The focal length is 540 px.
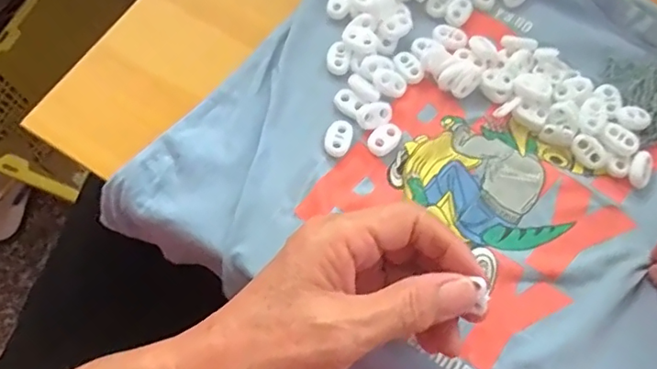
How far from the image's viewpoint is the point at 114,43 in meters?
0.345

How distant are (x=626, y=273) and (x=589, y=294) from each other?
25 mm

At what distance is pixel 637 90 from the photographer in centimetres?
33.5

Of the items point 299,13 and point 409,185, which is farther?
point 299,13

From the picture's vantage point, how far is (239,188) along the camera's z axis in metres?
0.307

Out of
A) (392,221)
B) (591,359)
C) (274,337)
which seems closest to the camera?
(274,337)

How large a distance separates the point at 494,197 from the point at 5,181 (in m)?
0.793

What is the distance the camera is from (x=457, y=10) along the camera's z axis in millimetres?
354

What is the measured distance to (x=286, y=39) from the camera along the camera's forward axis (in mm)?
345

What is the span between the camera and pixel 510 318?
0.290m

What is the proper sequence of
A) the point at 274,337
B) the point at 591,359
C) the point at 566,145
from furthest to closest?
the point at 566,145, the point at 591,359, the point at 274,337

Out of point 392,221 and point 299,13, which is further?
point 299,13

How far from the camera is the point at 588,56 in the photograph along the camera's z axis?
0.347 meters

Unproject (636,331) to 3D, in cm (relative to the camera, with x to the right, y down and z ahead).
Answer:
(16.4, 7.8, 28.8)

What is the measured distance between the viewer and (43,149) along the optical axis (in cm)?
81.4

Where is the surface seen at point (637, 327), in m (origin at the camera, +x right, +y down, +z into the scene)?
(0.165, 0.076, 0.288)

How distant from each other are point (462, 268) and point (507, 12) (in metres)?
0.199

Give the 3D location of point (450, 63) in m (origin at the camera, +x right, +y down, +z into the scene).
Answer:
(0.075, -0.074, 0.332)

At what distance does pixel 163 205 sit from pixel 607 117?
26.3 centimetres

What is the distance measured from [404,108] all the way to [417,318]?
0.474ft

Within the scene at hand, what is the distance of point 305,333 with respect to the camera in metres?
0.216

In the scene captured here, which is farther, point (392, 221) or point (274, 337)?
point (392, 221)

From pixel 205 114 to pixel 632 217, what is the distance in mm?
257
